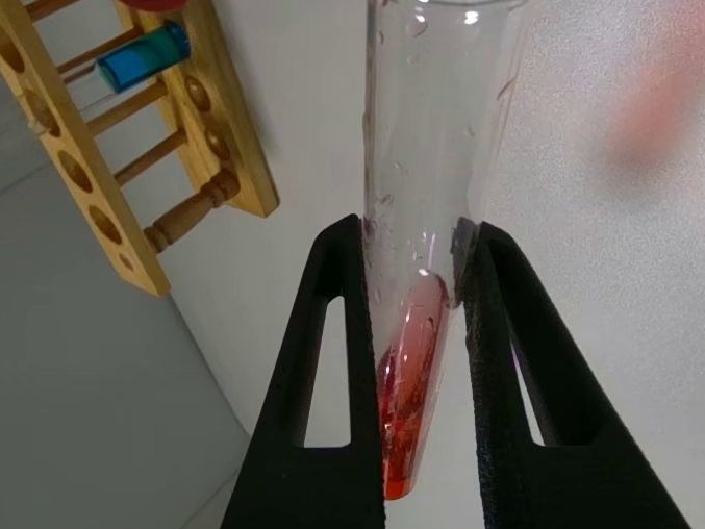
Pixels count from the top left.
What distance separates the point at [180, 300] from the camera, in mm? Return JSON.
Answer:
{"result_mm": 616}
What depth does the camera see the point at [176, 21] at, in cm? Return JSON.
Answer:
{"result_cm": 30.9}
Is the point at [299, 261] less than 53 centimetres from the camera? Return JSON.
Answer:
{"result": true}
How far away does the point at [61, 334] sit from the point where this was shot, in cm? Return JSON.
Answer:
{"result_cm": 56.3}
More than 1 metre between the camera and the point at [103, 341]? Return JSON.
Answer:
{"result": false}
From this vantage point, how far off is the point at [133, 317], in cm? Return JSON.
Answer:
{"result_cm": 61.2}
